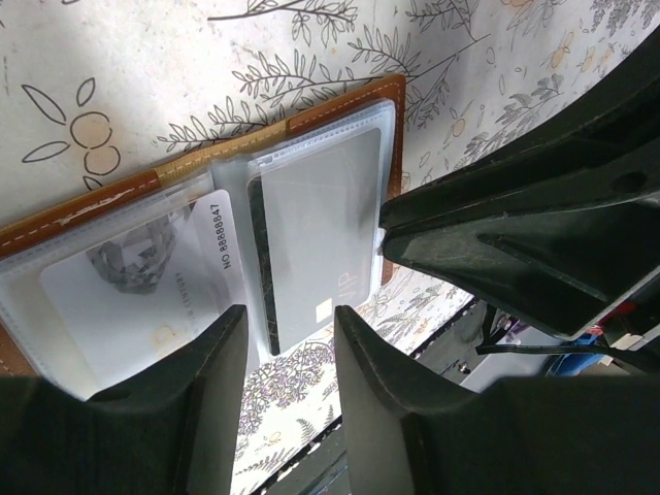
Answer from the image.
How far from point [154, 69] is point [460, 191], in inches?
~4.5 in.

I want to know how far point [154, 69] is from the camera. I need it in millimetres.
~106 mm.

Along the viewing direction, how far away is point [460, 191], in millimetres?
~169 mm.

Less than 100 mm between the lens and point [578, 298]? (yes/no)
No.

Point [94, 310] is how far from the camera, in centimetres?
~11.7 cm.

